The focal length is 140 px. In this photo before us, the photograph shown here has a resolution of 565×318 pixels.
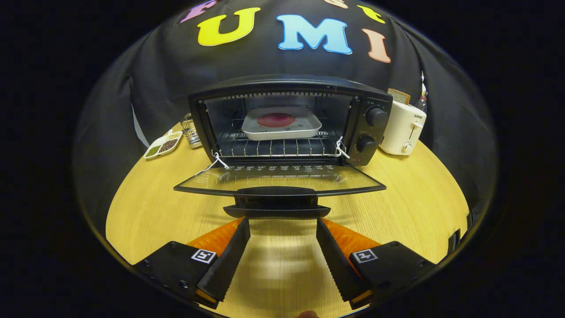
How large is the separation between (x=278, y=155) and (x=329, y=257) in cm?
16.6

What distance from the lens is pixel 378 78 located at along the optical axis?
0.510 m

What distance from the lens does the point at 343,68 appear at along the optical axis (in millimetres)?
496

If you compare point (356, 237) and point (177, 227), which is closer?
point (356, 237)

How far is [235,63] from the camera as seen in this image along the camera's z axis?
45.2 cm

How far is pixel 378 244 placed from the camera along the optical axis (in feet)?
0.229

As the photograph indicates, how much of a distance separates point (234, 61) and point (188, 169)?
1.909 feet

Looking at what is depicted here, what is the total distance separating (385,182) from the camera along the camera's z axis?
0.660 ft

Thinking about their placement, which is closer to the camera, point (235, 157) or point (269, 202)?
point (269, 202)

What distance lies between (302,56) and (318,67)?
98mm

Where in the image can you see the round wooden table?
(410, 208)

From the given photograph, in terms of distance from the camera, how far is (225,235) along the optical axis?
0.310ft

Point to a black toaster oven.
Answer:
[372, 127]

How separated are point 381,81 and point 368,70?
0.114m

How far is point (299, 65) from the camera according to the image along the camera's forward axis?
0.490 meters

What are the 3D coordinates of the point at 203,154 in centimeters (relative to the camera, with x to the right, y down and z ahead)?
(-16.8, -1.7, 25.4)

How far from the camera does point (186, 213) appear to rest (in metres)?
0.150

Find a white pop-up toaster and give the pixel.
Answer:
(402, 129)

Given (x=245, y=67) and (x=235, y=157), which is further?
(x=245, y=67)

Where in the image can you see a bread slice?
(400, 96)

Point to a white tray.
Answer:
(304, 129)

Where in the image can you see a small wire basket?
(191, 131)

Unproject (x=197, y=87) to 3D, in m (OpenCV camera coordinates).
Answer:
(-0.437, -0.415, 0.493)
